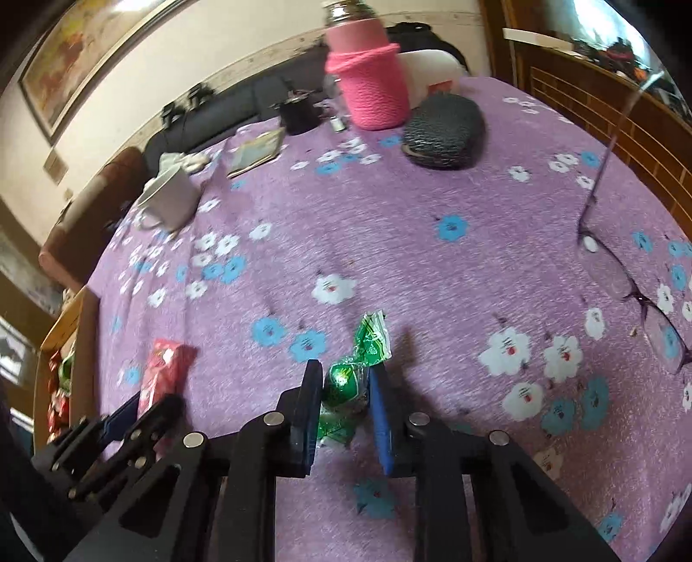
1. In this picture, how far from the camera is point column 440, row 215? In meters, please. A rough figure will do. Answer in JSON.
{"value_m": 0.17}
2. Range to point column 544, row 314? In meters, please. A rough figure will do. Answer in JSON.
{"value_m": 0.11}
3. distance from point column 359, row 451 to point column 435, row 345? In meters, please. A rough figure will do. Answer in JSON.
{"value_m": 0.06}
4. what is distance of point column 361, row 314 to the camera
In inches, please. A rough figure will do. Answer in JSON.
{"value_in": 6}
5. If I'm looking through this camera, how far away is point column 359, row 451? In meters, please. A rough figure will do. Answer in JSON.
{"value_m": 0.11}
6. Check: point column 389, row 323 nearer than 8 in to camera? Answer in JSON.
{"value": true}
